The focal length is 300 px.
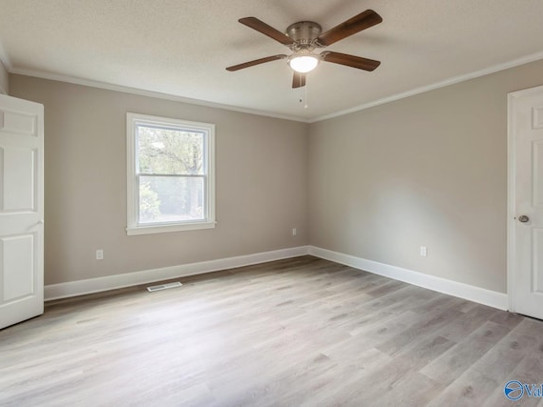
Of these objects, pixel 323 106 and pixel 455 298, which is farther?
pixel 323 106

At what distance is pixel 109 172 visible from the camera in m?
3.70

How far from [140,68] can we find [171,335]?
268cm

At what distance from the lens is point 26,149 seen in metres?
2.78

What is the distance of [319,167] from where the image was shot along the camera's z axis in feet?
17.5

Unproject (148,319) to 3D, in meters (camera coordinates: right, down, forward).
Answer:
(-1.20, 1.14, 2.89)

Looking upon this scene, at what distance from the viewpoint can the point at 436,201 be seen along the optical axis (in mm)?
3637

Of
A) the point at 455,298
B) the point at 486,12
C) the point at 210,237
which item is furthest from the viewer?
the point at 210,237

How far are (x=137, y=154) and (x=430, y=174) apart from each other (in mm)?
3776

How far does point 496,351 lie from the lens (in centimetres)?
232

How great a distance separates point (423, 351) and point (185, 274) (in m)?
3.12

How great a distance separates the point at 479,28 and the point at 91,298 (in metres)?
4.60

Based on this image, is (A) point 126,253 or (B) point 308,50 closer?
(B) point 308,50

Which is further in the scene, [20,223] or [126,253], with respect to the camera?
[126,253]

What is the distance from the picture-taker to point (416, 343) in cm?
244

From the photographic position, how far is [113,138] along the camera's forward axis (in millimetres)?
3708

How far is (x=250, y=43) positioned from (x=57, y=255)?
3160 mm

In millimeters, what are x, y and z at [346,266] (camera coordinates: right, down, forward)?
(1207, 1011, 4737)

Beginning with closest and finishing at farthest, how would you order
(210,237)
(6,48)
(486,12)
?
(486,12) < (6,48) < (210,237)

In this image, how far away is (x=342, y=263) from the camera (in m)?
4.88

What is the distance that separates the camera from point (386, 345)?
2.41m

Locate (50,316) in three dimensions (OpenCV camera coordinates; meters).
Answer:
(-2.20, 1.13, 2.95)

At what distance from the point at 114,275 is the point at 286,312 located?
7.49 feet
